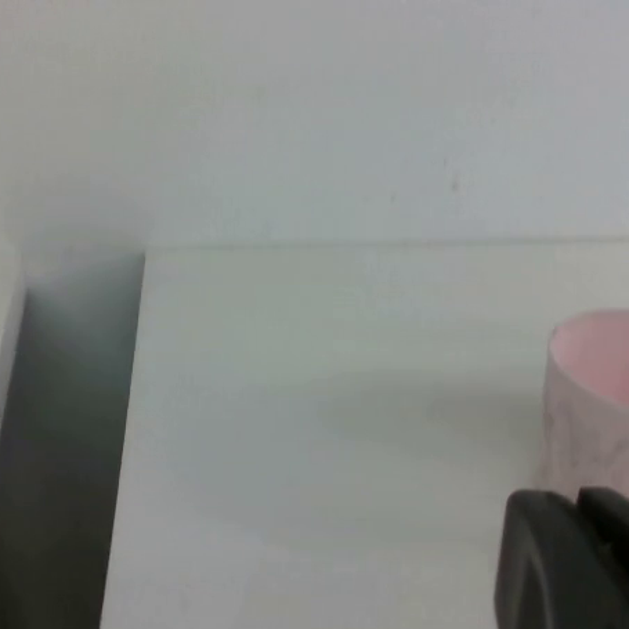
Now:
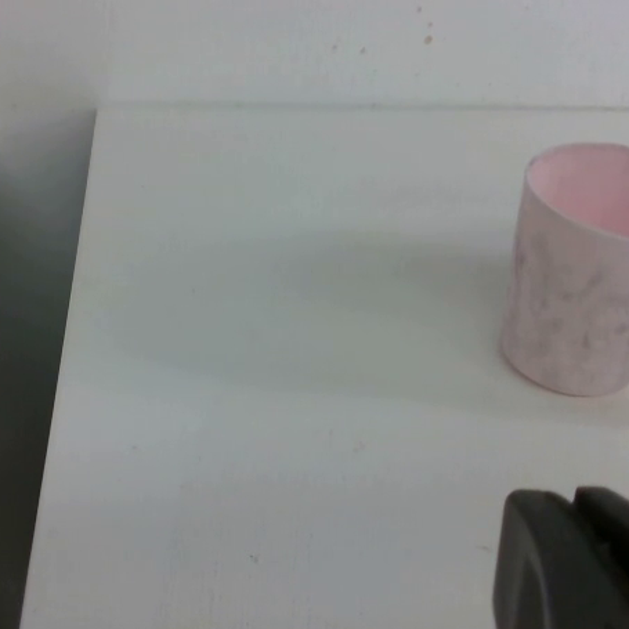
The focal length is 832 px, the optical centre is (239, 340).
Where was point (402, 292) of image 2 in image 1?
[439, 437]
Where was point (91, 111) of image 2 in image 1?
[140, 253]
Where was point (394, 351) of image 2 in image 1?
[433, 500]
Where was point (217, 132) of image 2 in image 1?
[260, 273]
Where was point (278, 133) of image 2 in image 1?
[317, 273]
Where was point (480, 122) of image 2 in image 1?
[509, 258]
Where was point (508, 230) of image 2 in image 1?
[539, 370]
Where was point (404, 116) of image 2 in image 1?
[436, 254]
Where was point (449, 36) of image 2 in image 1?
[476, 180]
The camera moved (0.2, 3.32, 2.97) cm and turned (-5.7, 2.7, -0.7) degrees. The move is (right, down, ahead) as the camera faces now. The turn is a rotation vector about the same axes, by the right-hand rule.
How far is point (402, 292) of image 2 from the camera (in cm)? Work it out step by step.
Same point in image 1: (439, 437)
Lens distortion: small
With the camera's turn undone = (439, 437) rotated by (5.7, -2.7, 0.7) degrees = (396, 355)
Shift in y = 355 - 292 = 63 px
Pixels from centre = 355 - 340 = 15 px
Depth = (focal length * move down - pixels from centre * move ahead) / shift = (832 * 3.32 - 15 * 2.97) / 63 = (2762.24 - 44.55) / 63 = 2717.69 / 63 = 43.1 cm
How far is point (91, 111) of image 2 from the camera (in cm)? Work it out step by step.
Same point in image 1: (140, 253)
Lens distortion: small
With the camera's turn undone = (140, 253) rotated by (5.7, -2.7, 0.7) degrees = (100, 166)
Shift in y = 166 - 111 = 55 px
Pixels from centre = 166 - 340 = -174 px
Depth = (focal length * move down - pixels from centre * move ahead) / shift = (832 * 3.32 - (-174) * 2.97) / 55 = (2762.24 - (-516.78)) / 55 = 3279.02 / 55 = 59.6 cm
